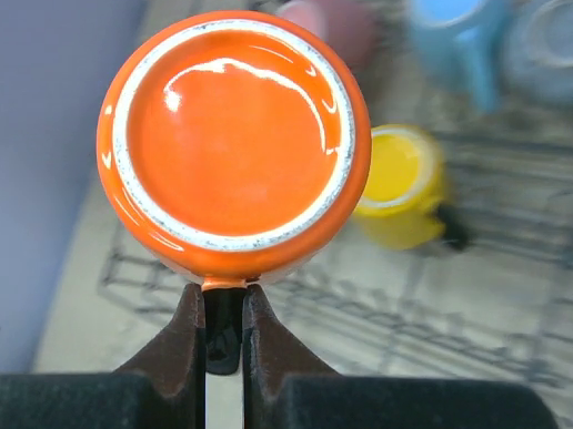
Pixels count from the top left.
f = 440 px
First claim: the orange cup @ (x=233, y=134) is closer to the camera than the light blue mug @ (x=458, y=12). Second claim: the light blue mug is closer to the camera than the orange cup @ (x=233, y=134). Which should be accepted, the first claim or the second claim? the first claim
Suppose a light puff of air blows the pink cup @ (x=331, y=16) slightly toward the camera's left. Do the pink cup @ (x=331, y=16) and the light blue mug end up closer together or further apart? further apart
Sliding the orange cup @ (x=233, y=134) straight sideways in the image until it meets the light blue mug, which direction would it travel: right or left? right
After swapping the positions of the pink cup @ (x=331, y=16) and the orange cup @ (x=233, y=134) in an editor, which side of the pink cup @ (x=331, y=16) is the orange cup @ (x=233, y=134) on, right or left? right
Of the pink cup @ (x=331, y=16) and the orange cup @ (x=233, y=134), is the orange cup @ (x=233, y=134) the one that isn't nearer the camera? no
